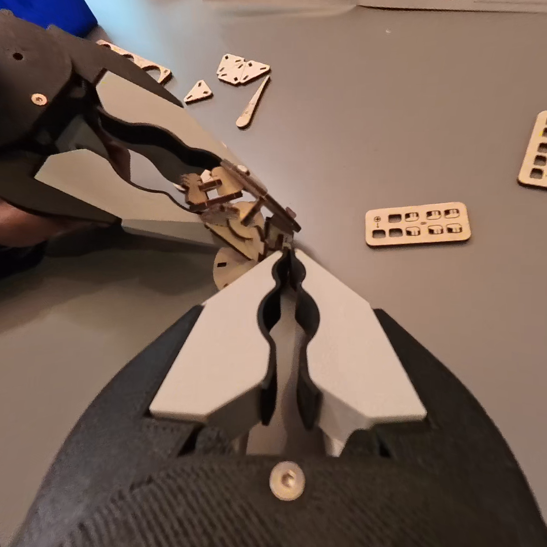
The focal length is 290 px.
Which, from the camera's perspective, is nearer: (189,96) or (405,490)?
(405,490)

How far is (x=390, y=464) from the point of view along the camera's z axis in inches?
1.99

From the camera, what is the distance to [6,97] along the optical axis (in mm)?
142

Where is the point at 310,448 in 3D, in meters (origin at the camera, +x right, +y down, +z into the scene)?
(0.019, 0.083, 0.138)

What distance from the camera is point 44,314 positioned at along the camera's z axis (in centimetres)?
23.3

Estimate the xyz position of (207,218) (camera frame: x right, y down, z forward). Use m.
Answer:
(-0.027, -0.023, 0.128)

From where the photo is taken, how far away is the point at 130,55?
1.189ft

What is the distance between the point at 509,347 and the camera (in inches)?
5.04

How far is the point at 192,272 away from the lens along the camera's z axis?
0.204m

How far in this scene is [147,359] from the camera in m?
0.078

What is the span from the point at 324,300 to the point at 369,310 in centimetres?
1.5

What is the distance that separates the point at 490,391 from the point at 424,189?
115mm

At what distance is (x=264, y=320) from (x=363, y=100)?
0.202 meters

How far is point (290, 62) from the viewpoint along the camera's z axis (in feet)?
0.874

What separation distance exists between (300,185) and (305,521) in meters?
0.190

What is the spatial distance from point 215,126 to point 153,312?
169 millimetres

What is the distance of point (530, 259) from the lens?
0.139m

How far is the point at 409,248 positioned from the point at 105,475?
16.0cm

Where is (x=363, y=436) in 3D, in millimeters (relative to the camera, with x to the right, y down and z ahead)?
(19, 33, 58)
